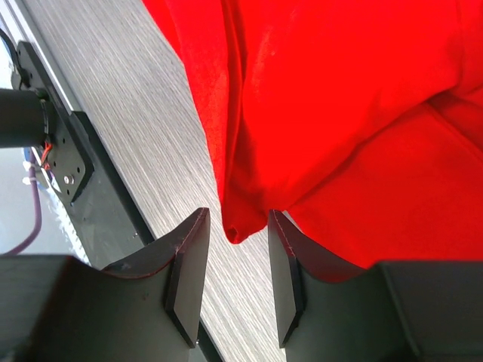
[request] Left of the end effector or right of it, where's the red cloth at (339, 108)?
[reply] right
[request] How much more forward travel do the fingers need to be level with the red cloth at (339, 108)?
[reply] about 1.2 inches
